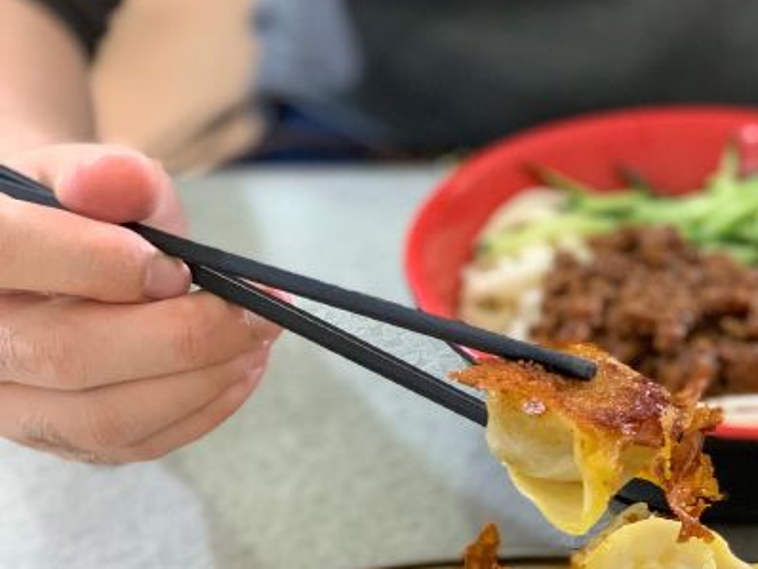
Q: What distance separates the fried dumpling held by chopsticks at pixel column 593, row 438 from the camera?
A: 46 centimeters
